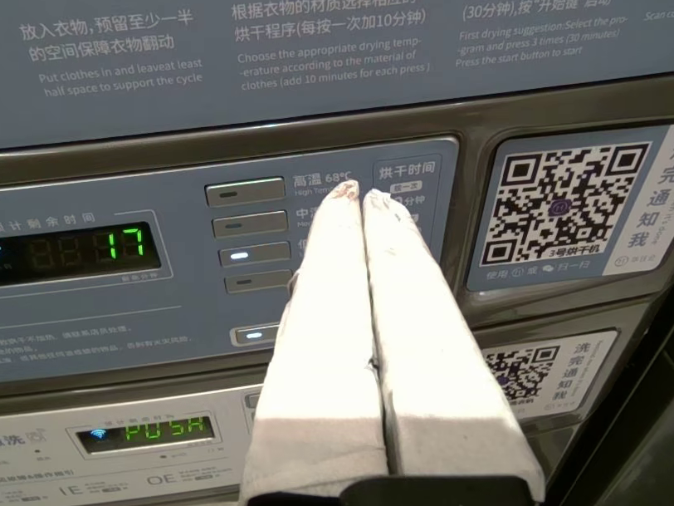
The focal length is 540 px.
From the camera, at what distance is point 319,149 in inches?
8.89

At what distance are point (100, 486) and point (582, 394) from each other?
36.3cm

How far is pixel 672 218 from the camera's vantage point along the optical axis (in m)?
0.299

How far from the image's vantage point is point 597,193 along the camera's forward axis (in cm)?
27.5

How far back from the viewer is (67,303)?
0.845ft

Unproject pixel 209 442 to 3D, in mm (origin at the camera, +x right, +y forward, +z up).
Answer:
(-87, 364, -128)

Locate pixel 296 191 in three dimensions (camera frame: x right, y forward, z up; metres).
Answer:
(-0.018, 0.236, 0.027)

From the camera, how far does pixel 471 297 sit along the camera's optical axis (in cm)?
31.3

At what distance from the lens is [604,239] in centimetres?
30.1

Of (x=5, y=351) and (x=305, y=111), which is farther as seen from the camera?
(x=5, y=351)

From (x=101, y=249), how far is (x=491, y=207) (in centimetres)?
18.6

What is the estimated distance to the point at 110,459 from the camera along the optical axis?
359 millimetres

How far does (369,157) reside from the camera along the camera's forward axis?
9.10 inches

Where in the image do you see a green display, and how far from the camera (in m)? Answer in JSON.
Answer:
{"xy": [61, 248], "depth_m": 0.237}

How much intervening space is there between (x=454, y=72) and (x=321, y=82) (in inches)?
2.08

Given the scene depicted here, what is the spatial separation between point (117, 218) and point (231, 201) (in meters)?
0.050

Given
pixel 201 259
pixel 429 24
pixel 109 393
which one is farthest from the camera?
pixel 109 393

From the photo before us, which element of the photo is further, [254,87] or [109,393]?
[109,393]

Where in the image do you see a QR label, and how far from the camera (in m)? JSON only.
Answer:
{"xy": [564, 203], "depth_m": 0.276}
